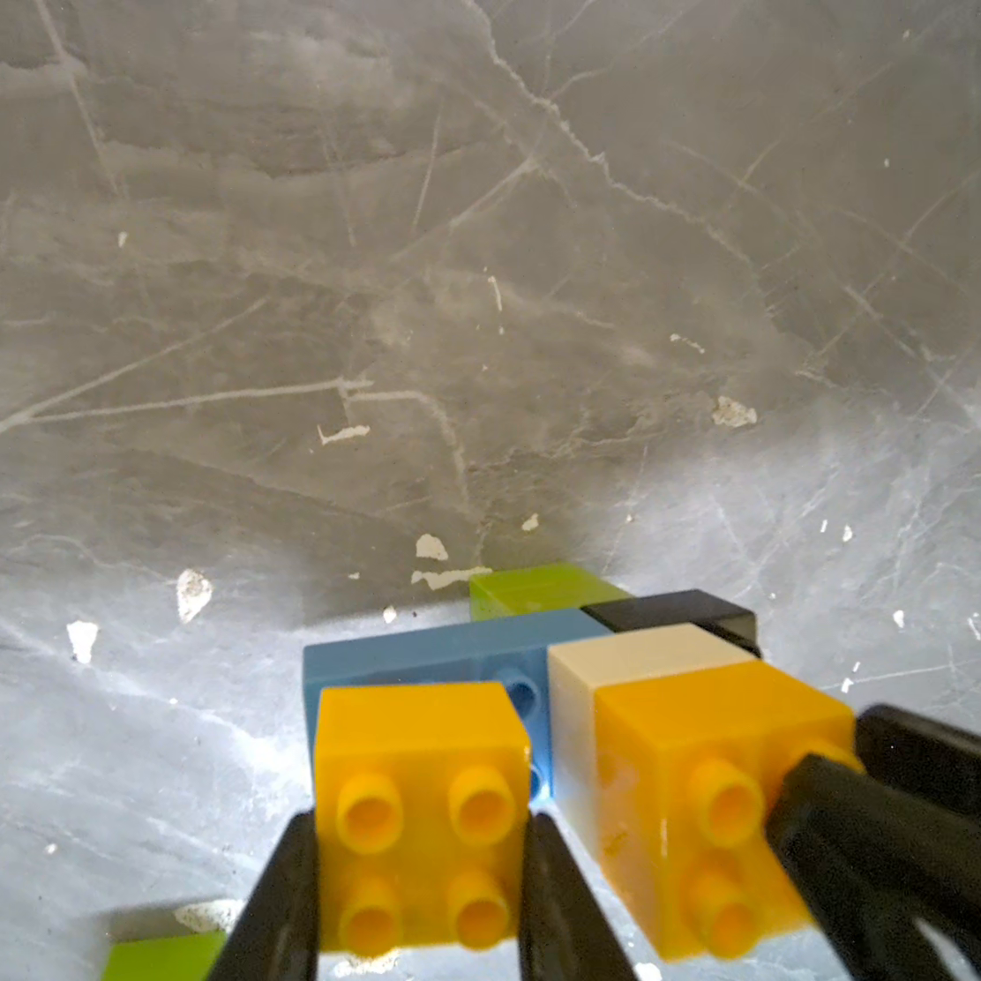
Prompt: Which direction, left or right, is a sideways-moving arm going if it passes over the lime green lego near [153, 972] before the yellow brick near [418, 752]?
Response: Right.

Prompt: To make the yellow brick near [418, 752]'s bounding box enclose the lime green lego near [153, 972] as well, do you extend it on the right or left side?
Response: Left.

